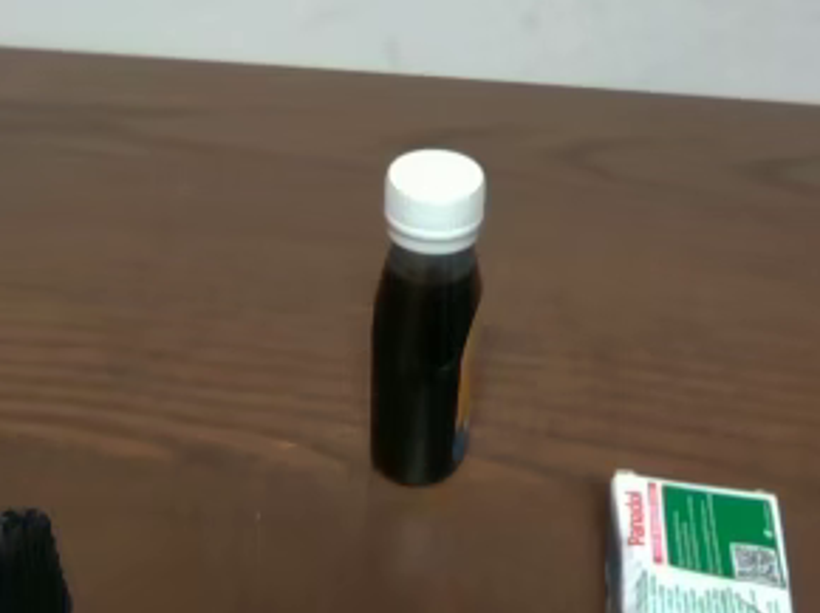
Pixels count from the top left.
The true width of the small dark bottle is 1.2 inches.
The white cap is roughly 1.1 inches across.
The direct distance between the white cap at (428, 204) and the small dark bottle at (428, 295) works out to 1.2 inches.
